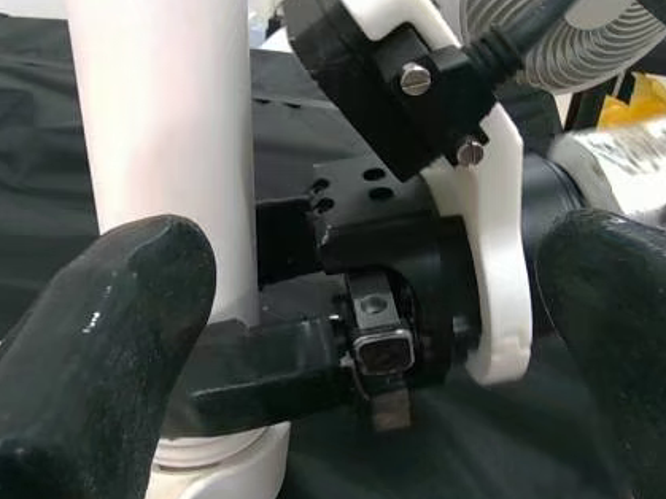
Depth of the point at (147, 37) from the viewer in metres? Answer in a sentence.
Answer:
From where the picture was taken, the point at (147, 37) is about 0.144 meters away.
Does the surface at (151, 433) appear closer to the camera than the surface at (412, 140) in this picture?
Answer:
Yes.
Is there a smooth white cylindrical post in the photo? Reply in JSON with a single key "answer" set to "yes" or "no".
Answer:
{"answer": "yes"}
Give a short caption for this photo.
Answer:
Dark gripper fingers near white and black equipment
How far apart, point to point, are the point at (147, 37) and the surface at (412, 140) in metres? Answer in a sentence.
Answer:
A string stretched from the point at (147, 37) to the surface at (412, 140) would measure 0.065 meters.
Give the range difference of the surface at (99, 148) relative to the surface at (388, 105). Use metres. Answer in a sentence.
Answer:
The additional distance from the camera to the surface at (99, 148), beyond the surface at (388, 105), is 0.030 meters.
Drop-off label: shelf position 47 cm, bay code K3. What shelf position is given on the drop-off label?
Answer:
The shelf position on the label is 47 cm.
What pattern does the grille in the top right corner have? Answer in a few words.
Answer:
Curved, closely spaced lines
